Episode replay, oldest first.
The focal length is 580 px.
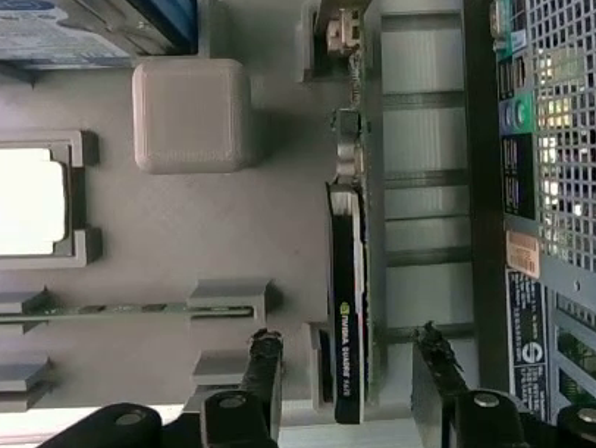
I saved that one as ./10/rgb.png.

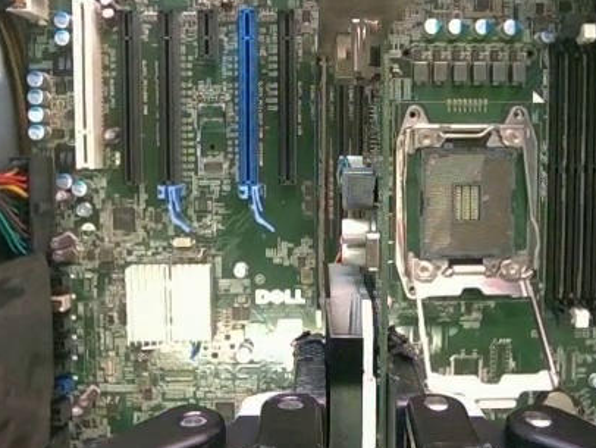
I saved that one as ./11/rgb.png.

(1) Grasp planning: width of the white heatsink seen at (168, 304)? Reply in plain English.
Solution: I'd put it at 4.5 centimeters.
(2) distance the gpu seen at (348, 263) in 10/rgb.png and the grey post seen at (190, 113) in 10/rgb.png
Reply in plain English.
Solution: The distance is about 9.3 centimeters.
